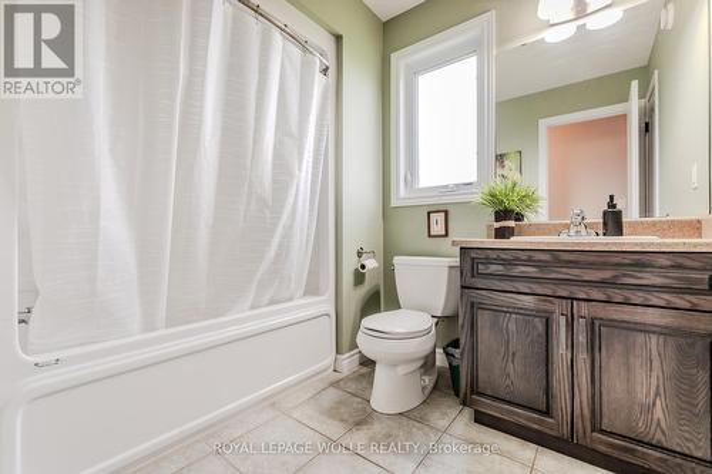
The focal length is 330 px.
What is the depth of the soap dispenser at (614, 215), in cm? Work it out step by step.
Edge pixels: (612, 194), (612, 236)
True size ≈ 18.8 cm
Size in pixels = 236 − 194 = 42 px
Distance = focal length × true size ÷ size in pixels = 330 × 18.8 ÷ 42 = 147.7 cm
